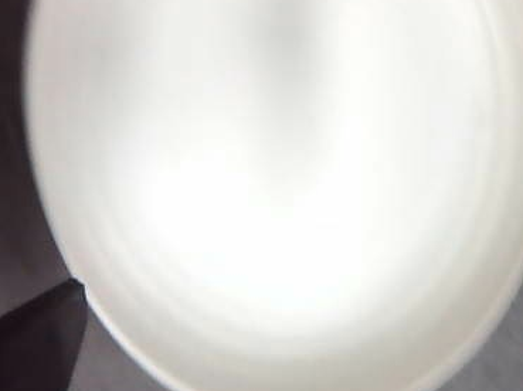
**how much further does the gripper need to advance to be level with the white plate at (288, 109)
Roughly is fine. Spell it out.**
eleven centimetres

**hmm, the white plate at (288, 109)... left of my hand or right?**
left

